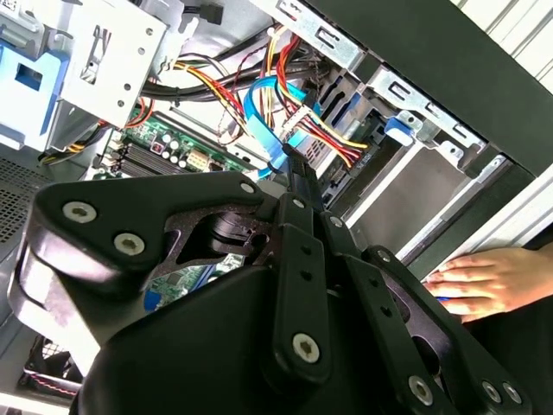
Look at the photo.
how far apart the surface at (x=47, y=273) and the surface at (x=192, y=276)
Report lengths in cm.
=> about 38.2 cm
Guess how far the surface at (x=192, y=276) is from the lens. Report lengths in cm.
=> about 43.8 cm
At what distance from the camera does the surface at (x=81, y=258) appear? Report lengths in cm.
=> about 6.5 cm
